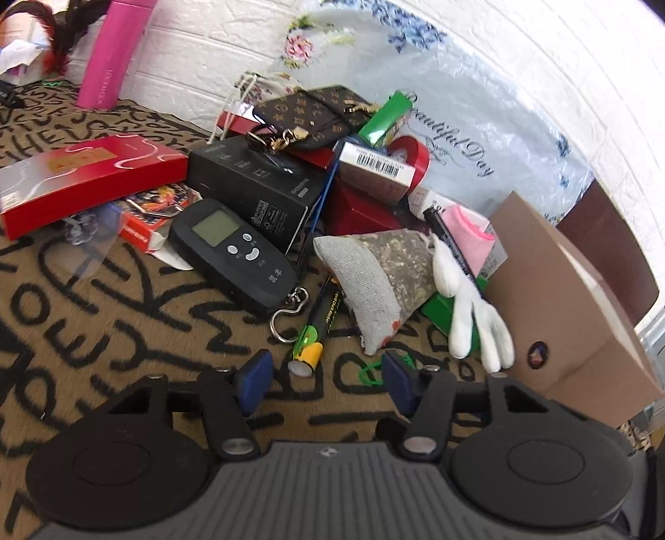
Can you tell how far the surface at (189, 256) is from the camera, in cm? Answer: about 17 cm
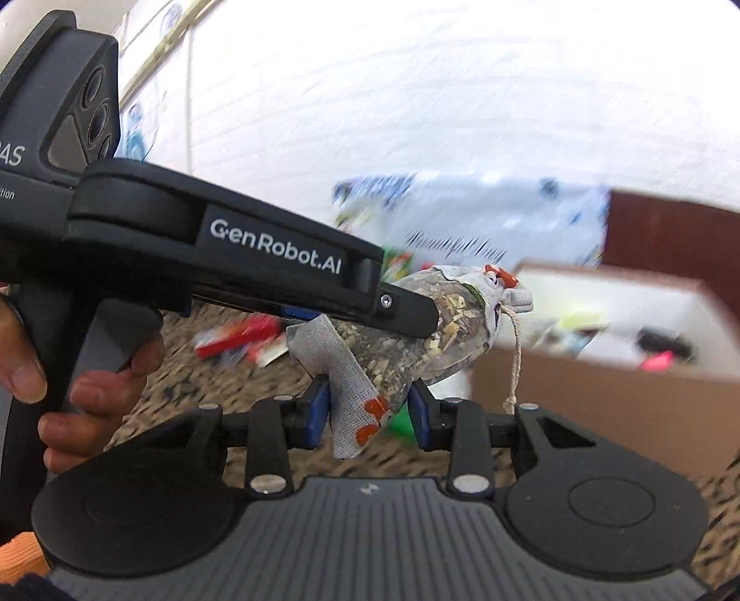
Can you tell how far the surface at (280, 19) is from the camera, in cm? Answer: about 59 cm
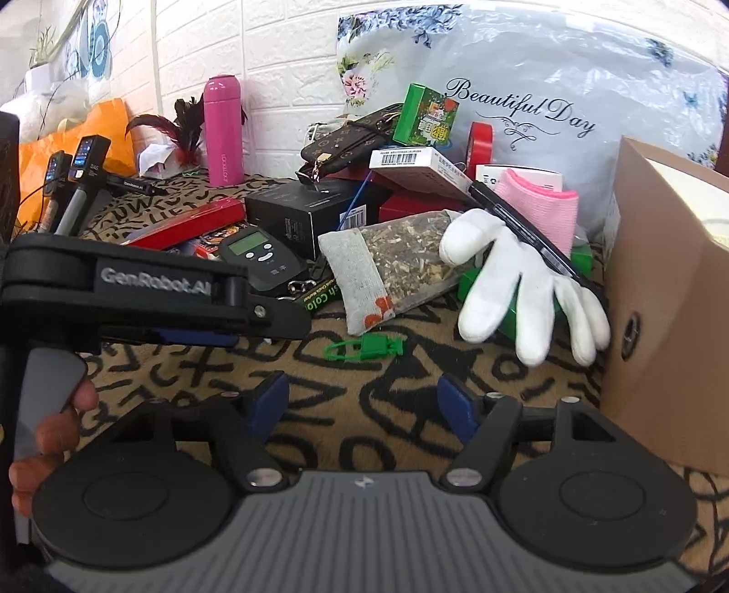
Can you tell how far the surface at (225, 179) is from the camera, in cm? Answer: about 52 cm
